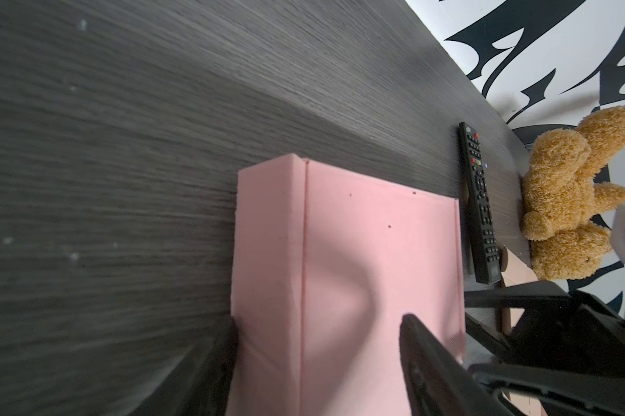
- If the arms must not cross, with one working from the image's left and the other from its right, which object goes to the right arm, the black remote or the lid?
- the black remote
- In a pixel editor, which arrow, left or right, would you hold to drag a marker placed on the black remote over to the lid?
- left
